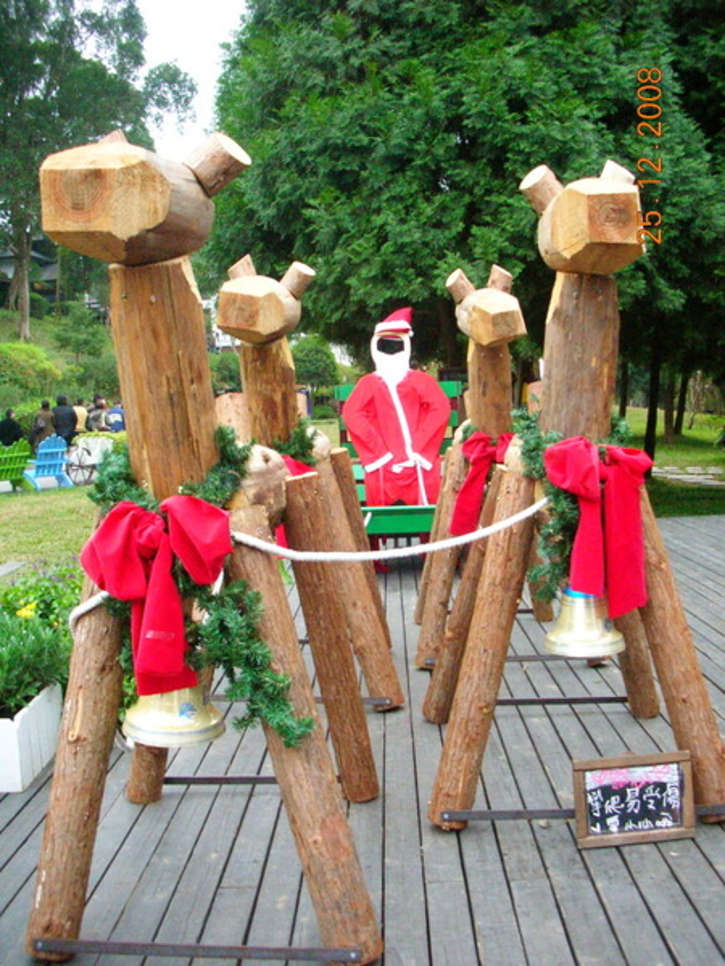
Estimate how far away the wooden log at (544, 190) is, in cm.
318.3
